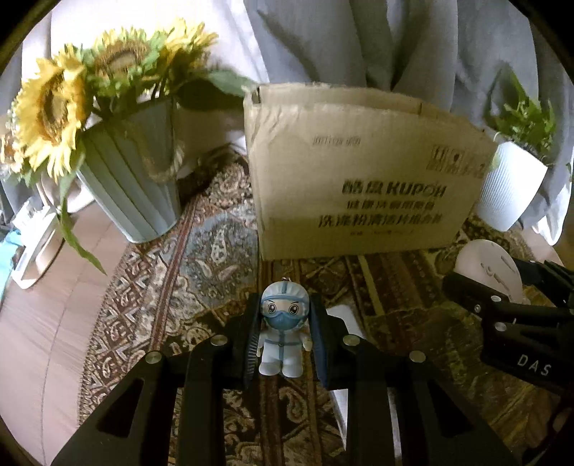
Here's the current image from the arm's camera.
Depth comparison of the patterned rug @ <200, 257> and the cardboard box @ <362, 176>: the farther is the patterned rug.
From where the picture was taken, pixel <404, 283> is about 19.7 centimeters away.
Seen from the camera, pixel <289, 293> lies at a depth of 10.6 centimeters.
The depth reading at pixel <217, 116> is 29.6 centimeters.
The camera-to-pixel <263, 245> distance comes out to 20.4 centimeters.
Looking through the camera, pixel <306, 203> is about 16.8 centimeters away.
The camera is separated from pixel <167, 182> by 22.3 centimeters.
